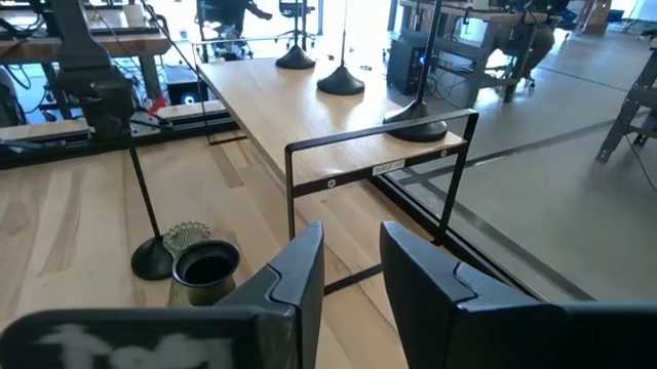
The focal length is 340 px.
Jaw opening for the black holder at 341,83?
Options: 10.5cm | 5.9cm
5.9cm
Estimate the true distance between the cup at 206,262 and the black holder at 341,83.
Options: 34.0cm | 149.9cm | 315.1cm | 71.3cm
34.0cm
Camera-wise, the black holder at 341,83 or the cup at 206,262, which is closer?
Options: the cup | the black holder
the cup
